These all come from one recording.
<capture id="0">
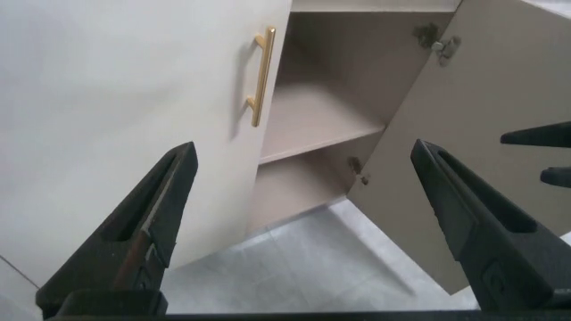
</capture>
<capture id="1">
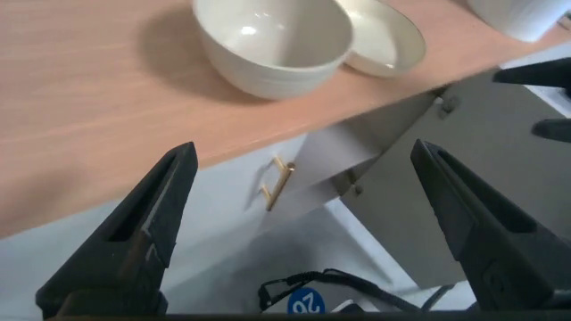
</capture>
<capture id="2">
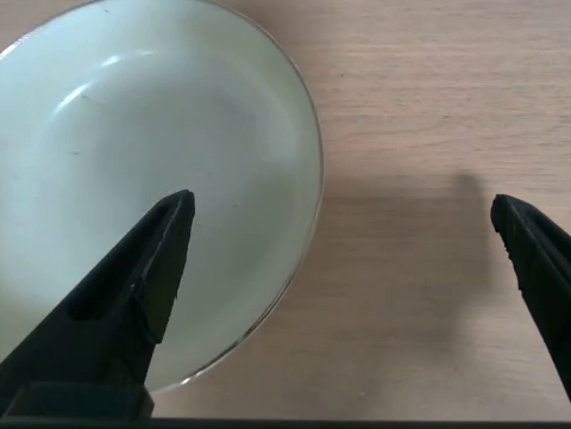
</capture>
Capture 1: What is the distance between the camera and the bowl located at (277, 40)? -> ~28.7 cm
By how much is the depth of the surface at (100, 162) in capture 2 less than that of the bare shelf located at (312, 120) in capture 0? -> 48.5 cm
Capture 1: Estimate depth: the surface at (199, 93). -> ~25.4 cm
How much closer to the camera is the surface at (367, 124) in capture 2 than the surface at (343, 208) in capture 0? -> 81.4 cm
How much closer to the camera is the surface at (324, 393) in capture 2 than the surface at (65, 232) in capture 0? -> 16.6 cm
